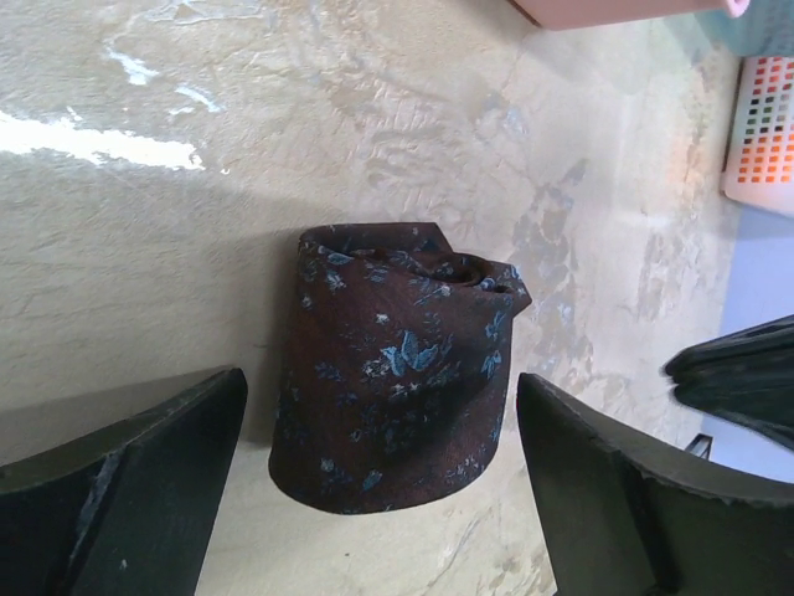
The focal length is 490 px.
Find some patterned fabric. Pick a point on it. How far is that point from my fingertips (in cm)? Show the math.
Where the fingertips would meet: at (378, 382), depth ≈ 14.8 cm
Patterned fabric: at (395, 371), depth ≈ 12.7 cm
Forward = object depth - fingertip depth = 12.7 - 14.8 = -2.1 cm
Right of the fingertips ≈ 0.6 cm
Down from the fingertips ≈ -0.6 cm
Straight-line distance = √(forward² + right² + down²) = √((-2.1)² + 0.6² + (-0.6)²) = 2.3 cm
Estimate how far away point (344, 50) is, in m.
0.161
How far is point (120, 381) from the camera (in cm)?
12.8
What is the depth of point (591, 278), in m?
0.339
